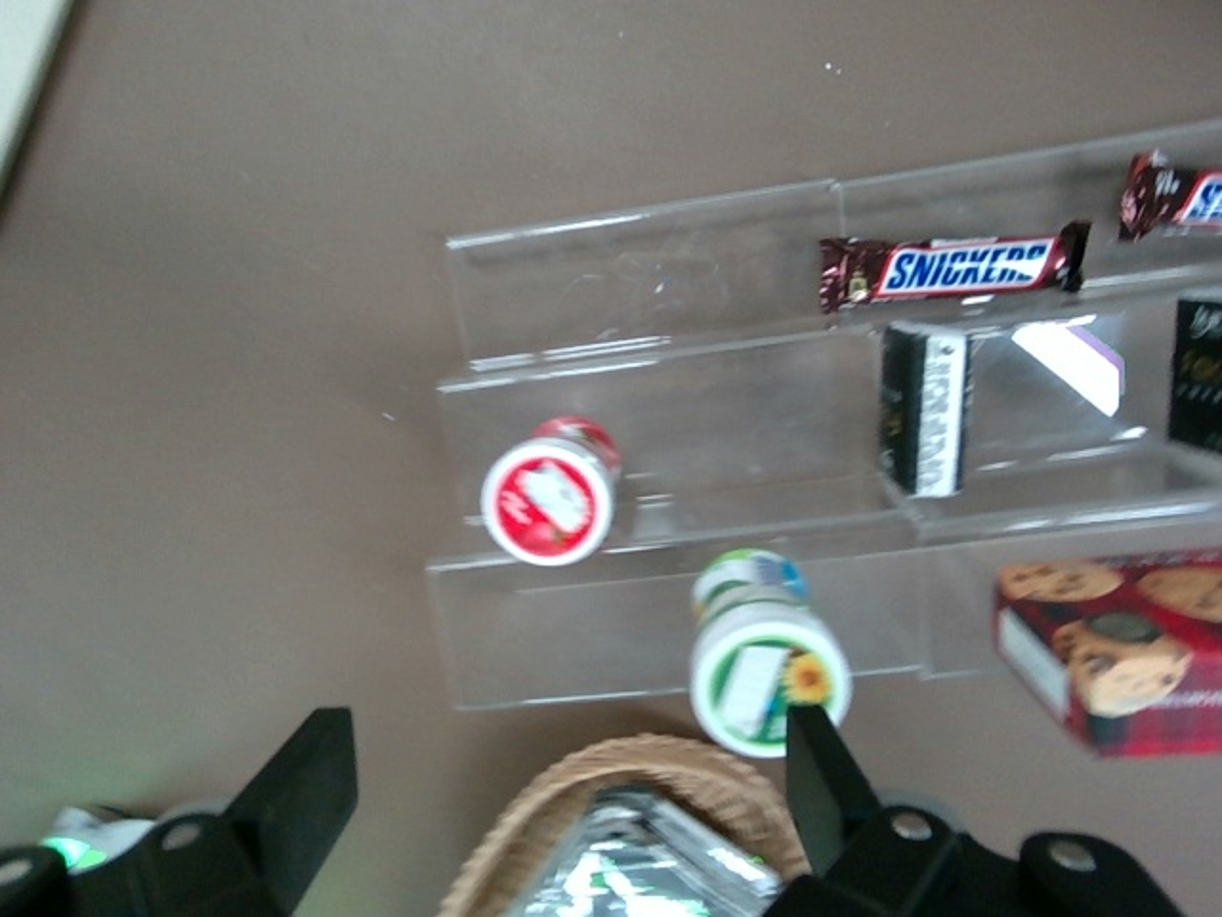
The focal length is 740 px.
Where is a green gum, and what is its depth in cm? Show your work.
Location: (768, 658)
Edges: (689, 690), (820, 619)
Apparent size = sqrt((820 - 689)^2 + (690 - 619)^2) = 149 px
Physical size: about 5.4 cm
Depth = focal length * physical size / apparent size = 740 * 5.4 / 149 = 26.8 cm
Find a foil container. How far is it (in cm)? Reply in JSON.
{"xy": [640, 841], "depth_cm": 45.4}
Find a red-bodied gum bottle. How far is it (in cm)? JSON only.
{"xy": [552, 503], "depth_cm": 31.7}
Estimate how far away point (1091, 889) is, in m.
0.083
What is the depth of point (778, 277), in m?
0.454
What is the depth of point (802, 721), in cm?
12.9
